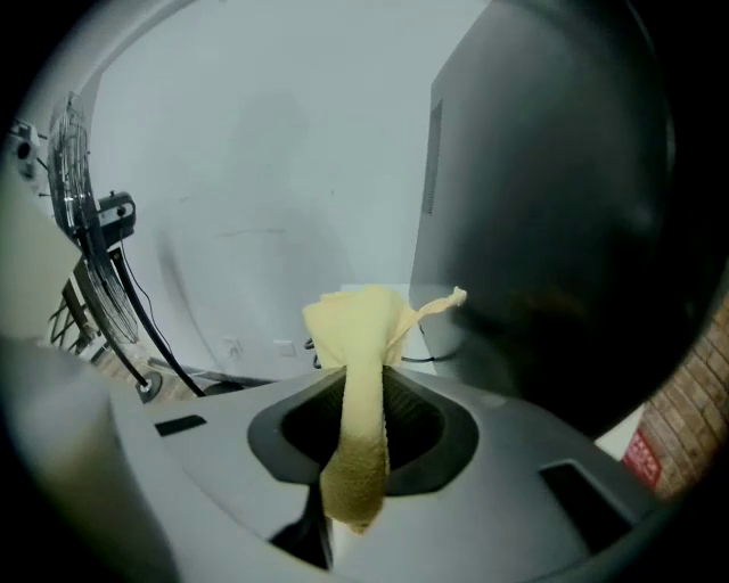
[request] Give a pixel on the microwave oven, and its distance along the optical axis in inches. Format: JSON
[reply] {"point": null, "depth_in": null}
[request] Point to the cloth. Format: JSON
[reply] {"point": [359, 342]}
